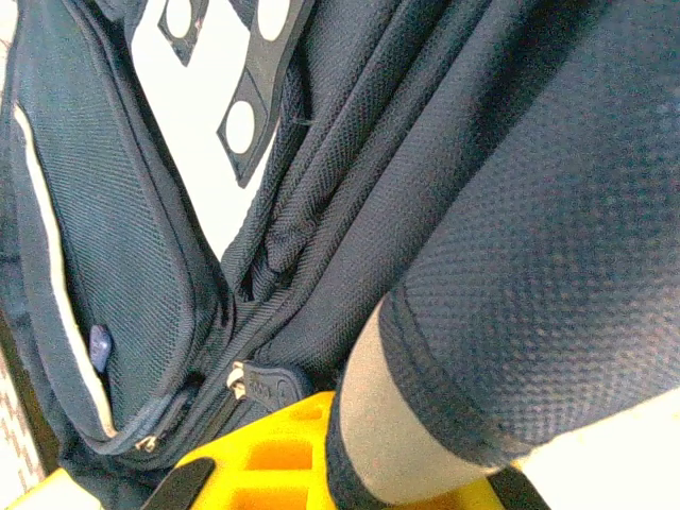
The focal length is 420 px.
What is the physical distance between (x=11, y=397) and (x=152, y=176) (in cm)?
55.1

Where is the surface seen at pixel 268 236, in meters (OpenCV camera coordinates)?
(-0.021, -0.005, 0.118)

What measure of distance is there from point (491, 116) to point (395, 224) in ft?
0.096

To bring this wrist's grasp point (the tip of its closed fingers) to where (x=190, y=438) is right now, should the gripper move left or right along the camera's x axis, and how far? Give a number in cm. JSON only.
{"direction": "left", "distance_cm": 6.4}

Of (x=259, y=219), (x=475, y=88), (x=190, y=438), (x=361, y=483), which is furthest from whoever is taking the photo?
(x=190, y=438)

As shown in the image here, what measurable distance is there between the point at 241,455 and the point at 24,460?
2.138 feet

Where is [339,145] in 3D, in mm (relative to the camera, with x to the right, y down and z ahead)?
(-1, -26, 98)

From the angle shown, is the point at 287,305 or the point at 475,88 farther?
the point at 287,305

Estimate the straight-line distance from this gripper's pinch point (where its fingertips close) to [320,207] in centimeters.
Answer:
5.0

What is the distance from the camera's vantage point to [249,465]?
0.064 m

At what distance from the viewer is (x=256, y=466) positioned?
0.224 ft

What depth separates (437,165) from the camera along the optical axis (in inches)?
3.37

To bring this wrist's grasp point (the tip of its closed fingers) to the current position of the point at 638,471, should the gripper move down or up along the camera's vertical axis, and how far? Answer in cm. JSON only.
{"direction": "down", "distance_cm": 2.8}

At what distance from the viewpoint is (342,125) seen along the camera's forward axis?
0.096m

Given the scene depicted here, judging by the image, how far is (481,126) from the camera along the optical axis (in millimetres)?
81

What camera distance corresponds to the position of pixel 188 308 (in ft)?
0.476

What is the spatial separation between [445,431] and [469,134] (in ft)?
0.185

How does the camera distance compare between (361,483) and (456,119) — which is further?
(456,119)

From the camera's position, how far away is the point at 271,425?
75mm

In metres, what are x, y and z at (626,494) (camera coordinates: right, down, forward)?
(0.086, 0.073, 0.125)

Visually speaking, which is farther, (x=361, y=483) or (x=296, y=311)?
(x=296, y=311)

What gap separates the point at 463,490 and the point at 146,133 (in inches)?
6.33

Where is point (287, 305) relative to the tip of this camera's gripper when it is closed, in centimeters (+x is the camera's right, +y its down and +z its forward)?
(-1.7, -2.1, 2.8)

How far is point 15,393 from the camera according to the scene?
49.8 cm

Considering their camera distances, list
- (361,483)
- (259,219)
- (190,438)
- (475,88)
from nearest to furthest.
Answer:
(361,483)
(475,88)
(259,219)
(190,438)

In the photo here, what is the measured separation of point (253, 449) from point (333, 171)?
63 millimetres

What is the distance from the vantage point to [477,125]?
3.18 inches
